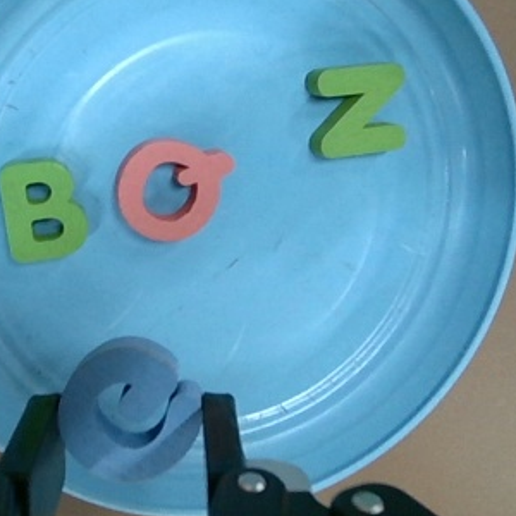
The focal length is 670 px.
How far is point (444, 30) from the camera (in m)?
0.21
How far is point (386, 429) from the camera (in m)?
0.23
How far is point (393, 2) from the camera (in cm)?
21.1
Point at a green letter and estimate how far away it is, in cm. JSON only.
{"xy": [45, 221], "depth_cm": 20.8}
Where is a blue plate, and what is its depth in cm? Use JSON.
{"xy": [332, 298], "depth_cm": 23.7}
